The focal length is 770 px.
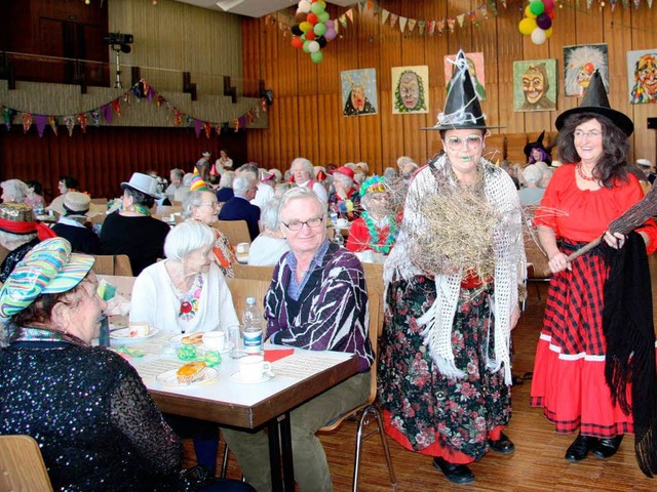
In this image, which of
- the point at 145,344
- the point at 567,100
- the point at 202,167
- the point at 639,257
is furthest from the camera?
the point at 567,100

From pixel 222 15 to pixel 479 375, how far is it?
15038 millimetres

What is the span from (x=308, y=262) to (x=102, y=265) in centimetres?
178

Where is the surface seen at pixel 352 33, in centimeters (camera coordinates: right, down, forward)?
(52, -455, 1639)

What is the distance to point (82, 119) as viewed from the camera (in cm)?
1316

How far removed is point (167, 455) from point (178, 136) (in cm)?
1461

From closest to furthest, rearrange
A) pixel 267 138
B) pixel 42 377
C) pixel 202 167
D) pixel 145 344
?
pixel 42 377 < pixel 145 344 < pixel 202 167 < pixel 267 138

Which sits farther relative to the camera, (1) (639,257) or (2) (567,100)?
(2) (567,100)

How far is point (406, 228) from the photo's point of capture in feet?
10.7

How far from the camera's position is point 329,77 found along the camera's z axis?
55.3 ft

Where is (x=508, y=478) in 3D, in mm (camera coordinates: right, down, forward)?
(830, 1071, 3535)

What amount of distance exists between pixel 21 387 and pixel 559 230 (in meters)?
2.66

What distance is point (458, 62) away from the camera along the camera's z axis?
138 inches

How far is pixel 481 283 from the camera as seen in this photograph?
10.9 ft

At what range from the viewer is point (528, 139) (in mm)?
14305

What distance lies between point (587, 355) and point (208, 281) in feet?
5.94

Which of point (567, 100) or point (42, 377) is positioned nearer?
point (42, 377)

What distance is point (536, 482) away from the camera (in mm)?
3477

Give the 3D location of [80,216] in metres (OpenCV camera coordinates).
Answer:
(-1.91, -0.23, 5.91)

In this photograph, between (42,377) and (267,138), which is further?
(267,138)

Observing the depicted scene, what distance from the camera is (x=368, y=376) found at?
3.14 meters

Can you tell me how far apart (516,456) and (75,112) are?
36.1 ft

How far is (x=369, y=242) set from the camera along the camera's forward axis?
13.4 feet
